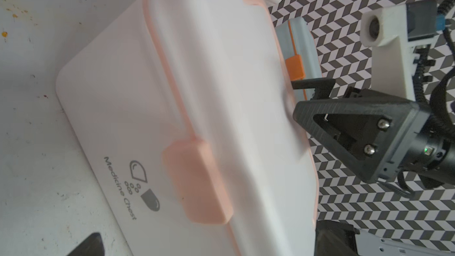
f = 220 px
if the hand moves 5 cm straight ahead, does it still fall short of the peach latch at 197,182 no
